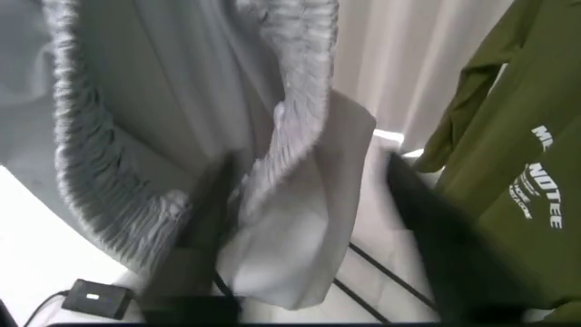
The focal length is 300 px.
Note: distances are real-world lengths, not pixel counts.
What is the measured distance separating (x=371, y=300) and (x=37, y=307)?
3.851 ft

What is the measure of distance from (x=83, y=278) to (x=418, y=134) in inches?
57.14

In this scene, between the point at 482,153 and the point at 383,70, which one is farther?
the point at 383,70

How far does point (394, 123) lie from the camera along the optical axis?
54.46 inches

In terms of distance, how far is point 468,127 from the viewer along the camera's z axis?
52.4 centimetres

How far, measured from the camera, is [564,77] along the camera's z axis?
0.338 m

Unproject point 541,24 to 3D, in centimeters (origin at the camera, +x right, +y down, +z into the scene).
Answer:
(32.1, -17.8, 36.7)

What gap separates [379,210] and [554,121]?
89.8cm

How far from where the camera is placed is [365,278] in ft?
3.504

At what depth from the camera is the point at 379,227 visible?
1184mm

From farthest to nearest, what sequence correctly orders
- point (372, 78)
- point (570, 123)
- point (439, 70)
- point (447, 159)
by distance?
point (372, 78), point (439, 70), point (447, 159), point (570, 123)

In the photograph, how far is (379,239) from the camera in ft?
3.788

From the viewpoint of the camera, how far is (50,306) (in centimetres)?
101.2

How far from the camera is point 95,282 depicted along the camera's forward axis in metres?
1.038

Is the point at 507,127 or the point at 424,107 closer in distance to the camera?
the point at 507,127

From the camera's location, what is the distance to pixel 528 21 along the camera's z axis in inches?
15.35

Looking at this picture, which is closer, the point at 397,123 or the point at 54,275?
the point at 54,275

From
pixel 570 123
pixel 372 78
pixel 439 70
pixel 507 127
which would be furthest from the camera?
pixel 372 78

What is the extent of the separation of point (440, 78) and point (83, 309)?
1.499 metres

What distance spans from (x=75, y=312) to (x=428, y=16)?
156.9 cm

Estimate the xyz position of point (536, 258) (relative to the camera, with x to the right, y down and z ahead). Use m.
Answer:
(0.315, 0.121, 0.368)

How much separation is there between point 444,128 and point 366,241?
0.651 meters

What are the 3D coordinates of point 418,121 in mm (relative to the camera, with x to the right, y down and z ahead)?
(547, -178, 1226)
